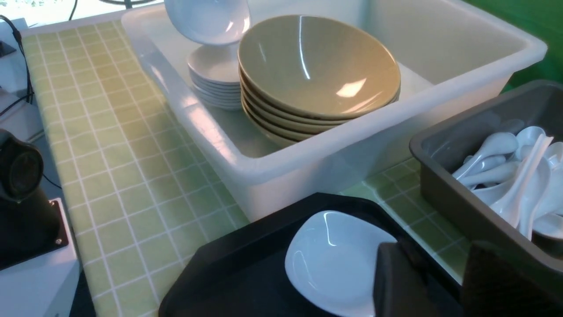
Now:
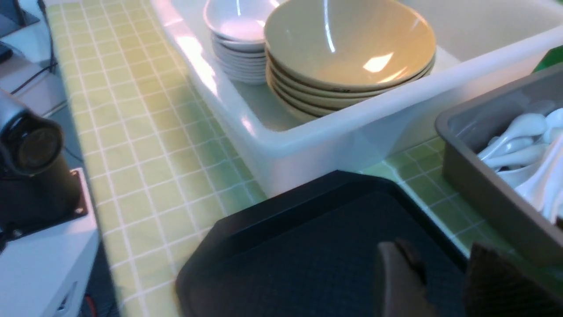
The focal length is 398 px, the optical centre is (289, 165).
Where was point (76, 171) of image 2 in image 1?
[55, 201]
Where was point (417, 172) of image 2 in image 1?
[396, 192]
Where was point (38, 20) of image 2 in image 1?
[14, 50]
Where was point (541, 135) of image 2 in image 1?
[512, 153]
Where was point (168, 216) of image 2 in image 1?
[149, 245]
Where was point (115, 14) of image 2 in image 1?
[93, 43]
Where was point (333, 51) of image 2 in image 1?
[308, 78]
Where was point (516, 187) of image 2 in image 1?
[492, 204]
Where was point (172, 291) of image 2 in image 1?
out of view
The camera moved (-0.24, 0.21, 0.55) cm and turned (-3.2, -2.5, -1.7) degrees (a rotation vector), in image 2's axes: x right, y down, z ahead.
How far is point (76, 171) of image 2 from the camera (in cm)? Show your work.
Same point in image 1: (55, 201)
Lens distortion: small
Without the rotation = (55, 201) rotated by (3.2, 2.5, 1.7) degrees = (78, 172)
Disparity in x = 78 - 76 = 2 px, too small to triangulate
Depth by eye ≈ 55.8 cm
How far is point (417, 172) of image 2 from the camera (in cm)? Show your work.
Same point in image 1: (396, 192)
Lens distortion: small
Without the rotation = (396, 192) rotated by (3.2, 2.5, 1.7) degrees = (414, 173)
Disparity in x = 414 - 417 = -3 px, too small to triangulate
Depth by eye ≈ 55.1 cm
